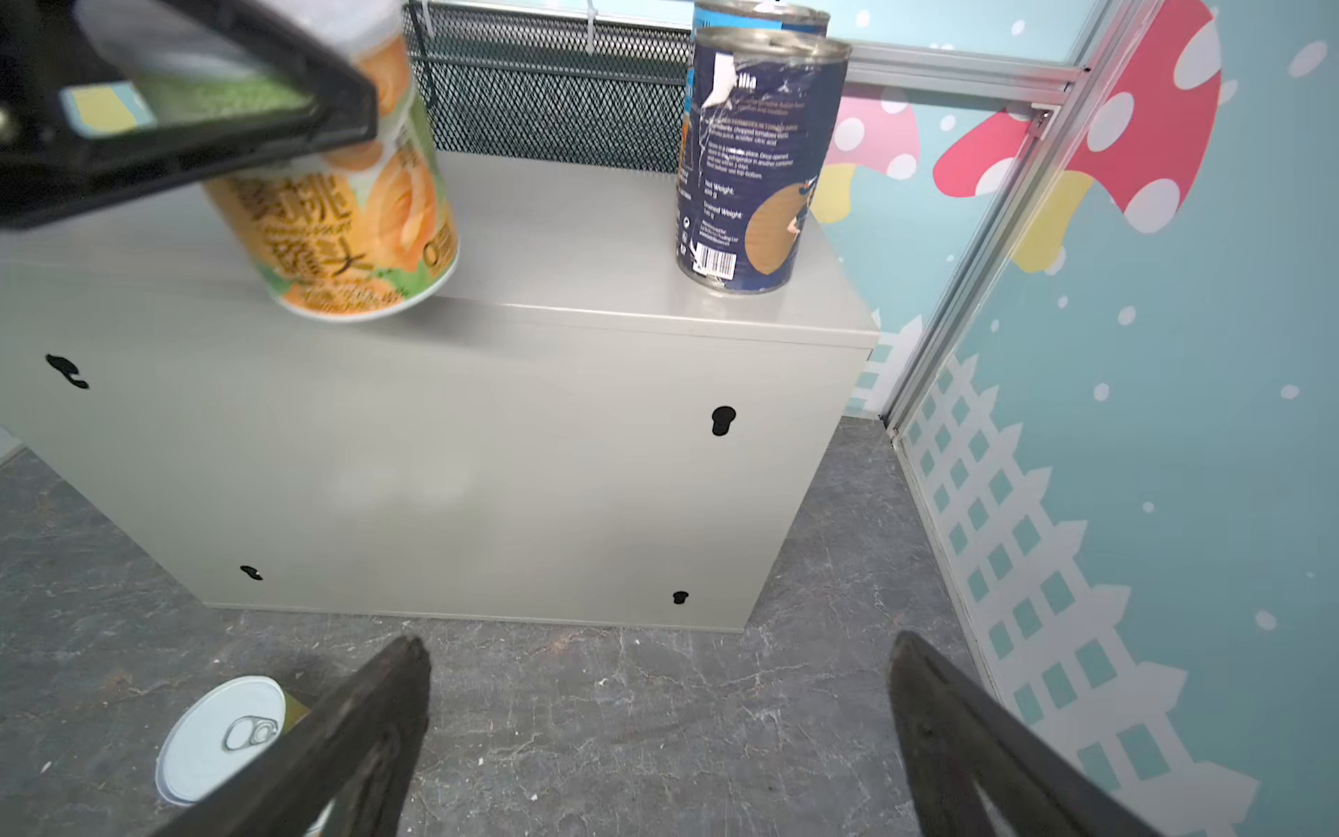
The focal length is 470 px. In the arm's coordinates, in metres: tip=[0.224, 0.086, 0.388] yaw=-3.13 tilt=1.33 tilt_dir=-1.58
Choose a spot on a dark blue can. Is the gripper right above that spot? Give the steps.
Dark blue can: at (769, 77)
Spot straight below the gripper: below the image
Gap right in the image ≈ 0.044 m
Gap up in the image ≈ 0.197 m
Image right, in the arm's axes = (cos(yaw), sin(yaw)) = (cos(-3.13), sin(-3.13)) = (-1.000, -0.012)
Image up, in the arm's axes = (-sin(yaw), cos(yaw)) = (0.012, -1.000)
Move = gap right × image right + gap up × image up = 0.044 × (-1.000, -0.012) + 0.197 × (0.012, -1.000) = (-0.042, -0.198) m
Goal = tip + move = (0.224, 0.086) + (-0.042, -0.198) = (0.182, -0.112) m
Length of the move = √((-0.042)² + (-0.198)²) = 0.202 m
Lined up (within 0.02 m)? 0.202 ≥ 0.02, so no
